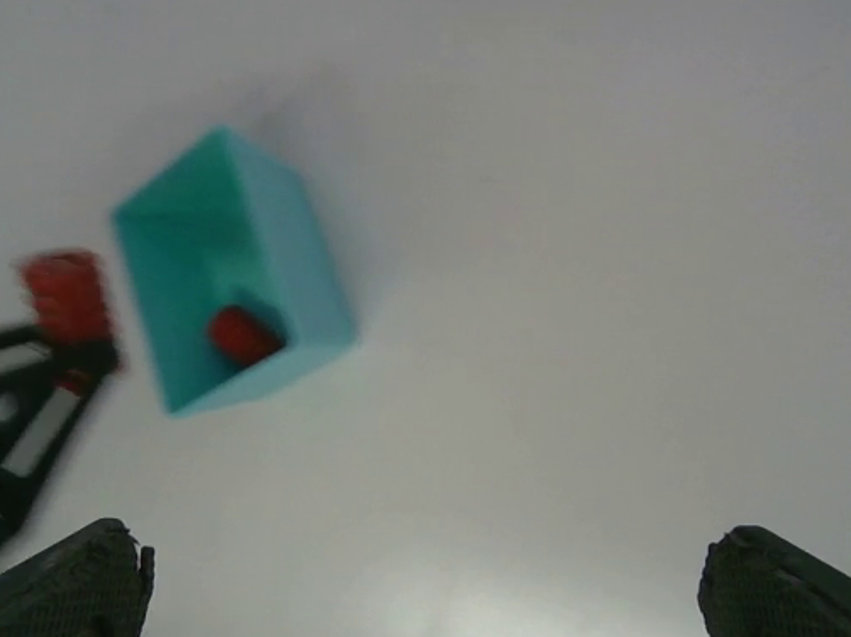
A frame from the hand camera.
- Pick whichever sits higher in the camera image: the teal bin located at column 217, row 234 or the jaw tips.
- the teal bin located at column 217, row 234
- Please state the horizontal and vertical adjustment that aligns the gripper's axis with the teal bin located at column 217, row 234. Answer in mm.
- left: 138mm, then down: 72mm
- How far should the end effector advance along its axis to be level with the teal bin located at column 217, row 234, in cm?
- 37.2cm
